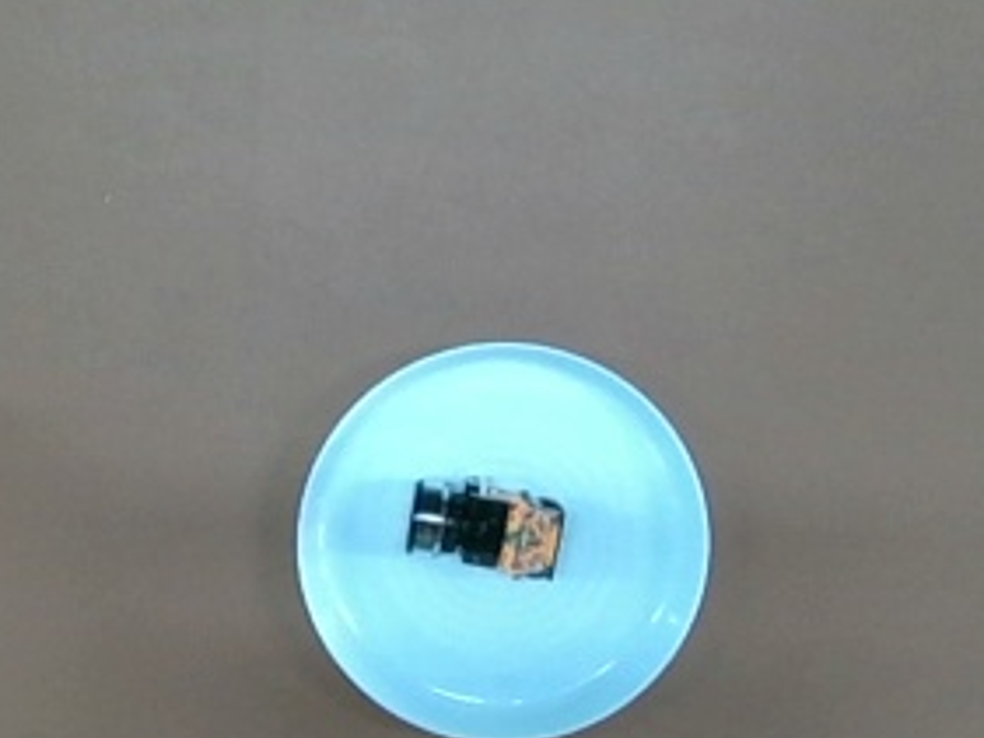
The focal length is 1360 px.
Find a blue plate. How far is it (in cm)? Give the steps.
Pixel: (477, 655)
Edge pixels: (299, 543), (709, 543)
Apparent span = 709 - 299 = 410 px
True span: about 18.6 cm
Depth = focal length * true span / apparent span = 1360 * 18.6 / 410 = 61.7 cm
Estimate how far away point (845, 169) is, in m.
0.60
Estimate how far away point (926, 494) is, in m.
0.62
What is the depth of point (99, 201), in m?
0.61
